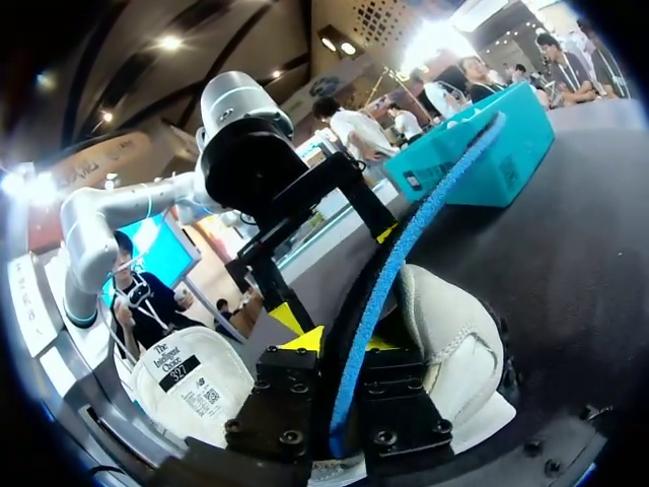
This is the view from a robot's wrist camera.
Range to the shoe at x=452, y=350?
7.1 cm
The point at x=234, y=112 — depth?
17.5 cm
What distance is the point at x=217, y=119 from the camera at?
18.0 cm
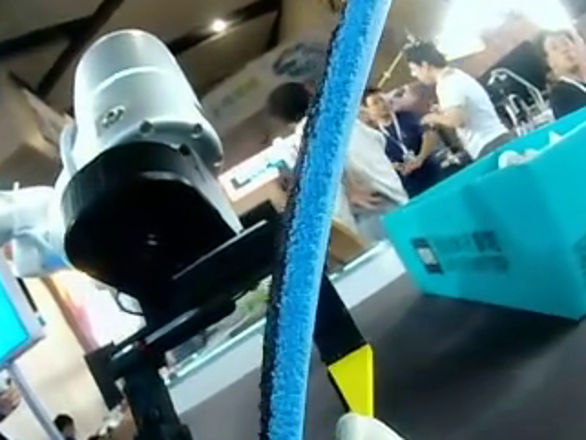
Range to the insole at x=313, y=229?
6.2 cm
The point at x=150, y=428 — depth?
16.1 cm
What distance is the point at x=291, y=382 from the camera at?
6.0 cm
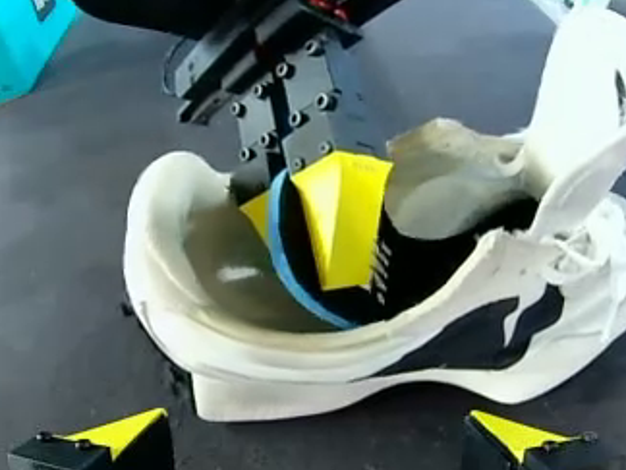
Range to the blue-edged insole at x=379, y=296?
13.4 cm
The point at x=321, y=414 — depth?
18.6 cm
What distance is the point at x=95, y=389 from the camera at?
18.6 cm
